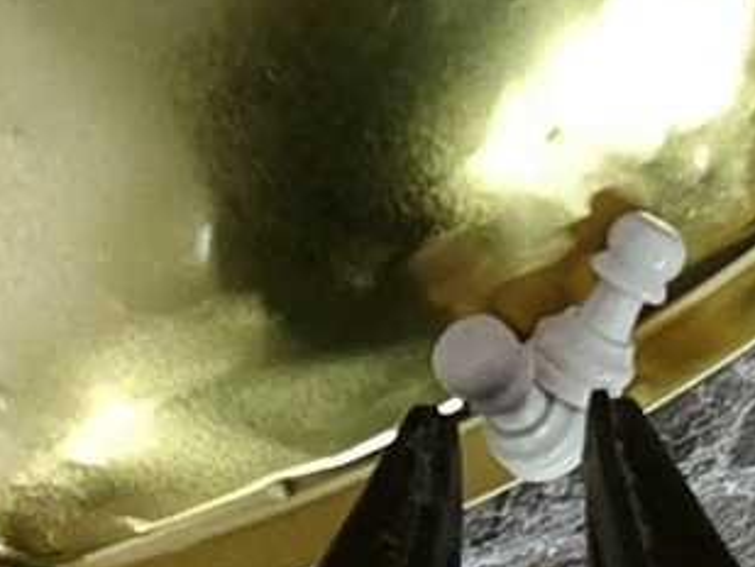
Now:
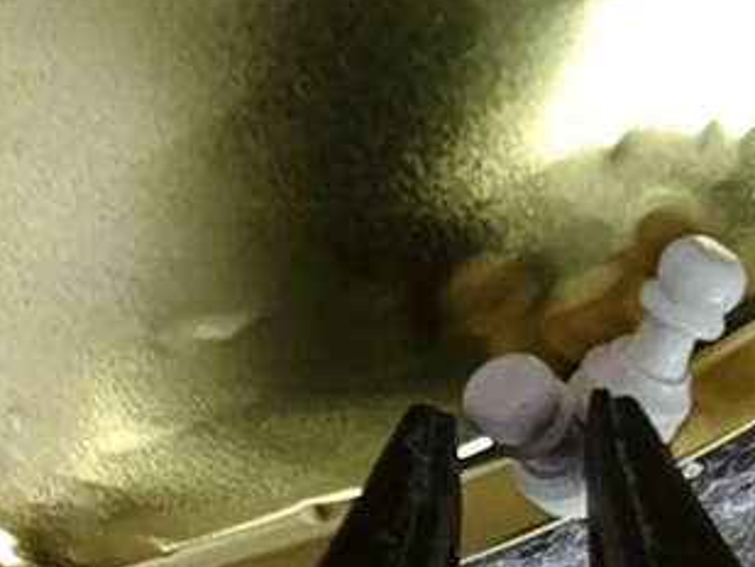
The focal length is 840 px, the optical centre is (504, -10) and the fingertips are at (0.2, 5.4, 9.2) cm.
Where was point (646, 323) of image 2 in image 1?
[598, 289]
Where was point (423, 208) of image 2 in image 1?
[381, 184]
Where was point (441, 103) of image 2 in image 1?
[396, 87]
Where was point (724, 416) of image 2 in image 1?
[663, 382]
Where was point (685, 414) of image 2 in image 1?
[630, 378]
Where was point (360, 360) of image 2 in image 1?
[326, 330]
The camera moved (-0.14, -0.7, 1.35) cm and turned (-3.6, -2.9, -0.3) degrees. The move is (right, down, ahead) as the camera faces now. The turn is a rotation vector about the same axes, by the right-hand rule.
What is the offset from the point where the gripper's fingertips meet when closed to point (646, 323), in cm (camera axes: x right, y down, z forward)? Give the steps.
Match in image 1: (598, 289)
Lens distortion: noticeable, but triangulation still works here
Corrected for the turn = (598, 289) rotated by (3.6, 2.9, 0.3) degrees = (638, 233)
Shift in y = 233 - 323 = -90 px
Pixels from centre = 233 - (-10) = 243 px
Depth = (focal length * move down - pixels from centre * move ahead) / shift = (840 * (-0.7) - 243 * 1.35) / (-90) = (-588 - 328.05) / (-90) = -916.05 / (-90) = 10.2 cm
Right of the camera: about 1.8 cm
Down from the camera: about 4.3 cm
Offset = (right, down, depth) - fingertips = (1.8, 4.3, 10.2) - (0.2, 5.4, 9.2) = (1.6, -1.1, 1.0) cm
Would closing now pinch that exact spot? maybe
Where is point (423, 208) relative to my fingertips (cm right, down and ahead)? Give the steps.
Match in image 1: (381, 184)
Lens distortion: small
Corrected for the turn = (381, 184) rotated by (3.6, 2.9, 0.3) degrees = (425, 128)
Shift in y = 128 - 208 = -80 px
Pixels from centre = 128 - (-10) = 138 px
Depth = (focal length * move down - pixels from centre * move ahead) / shift = (840 * (-0.7) - 138 * 1.35) / (-80) = (-588 - 186.3) / (-80) = -774.3 / (-80) = 9.7 cm
Right of the camera = (x - centre x) * depth / focal length = (423 - 504) * 9.7 / 840 = -0.9 cm
Down from the camera = (y - centre y) * depth / focal length = (208 - (-10)) * 9.7 / 840 = 2.5 cm
Offset = (right, down, depth) - fingertips = (-0.9, 2.5, 9.7) - (0.2, 5.4, 9.2) = (-1.1, -2.9, 0.5) cm
Would closing now pinch that exact spot? no
